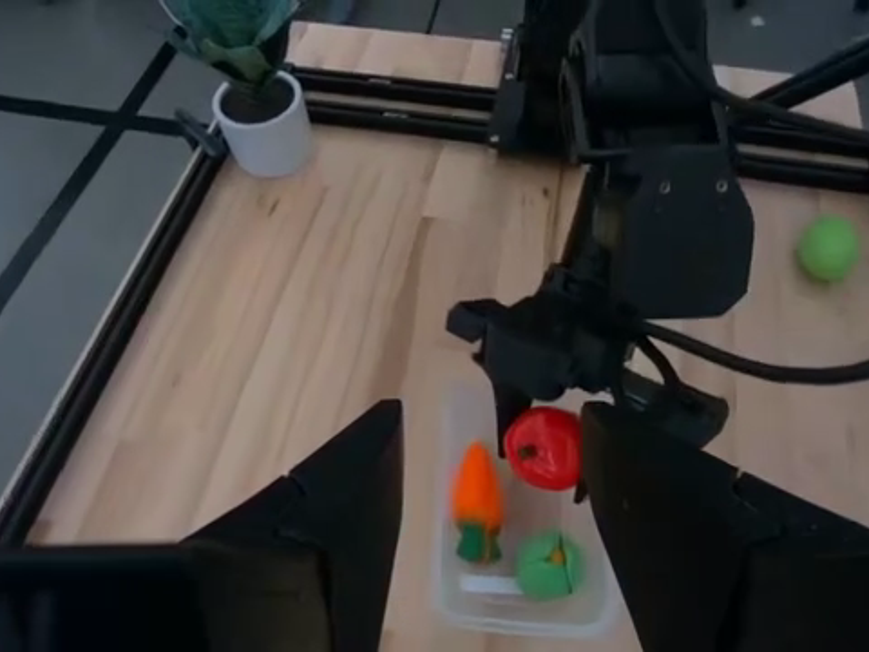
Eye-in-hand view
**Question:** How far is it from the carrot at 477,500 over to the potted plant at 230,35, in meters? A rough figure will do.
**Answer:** 0.47m

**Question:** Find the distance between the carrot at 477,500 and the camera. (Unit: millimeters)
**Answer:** 446mm

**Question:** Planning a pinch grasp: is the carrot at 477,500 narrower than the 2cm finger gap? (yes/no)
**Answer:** no

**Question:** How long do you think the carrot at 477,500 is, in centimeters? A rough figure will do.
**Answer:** 9cm

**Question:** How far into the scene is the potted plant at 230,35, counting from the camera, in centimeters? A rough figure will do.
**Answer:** 54cm

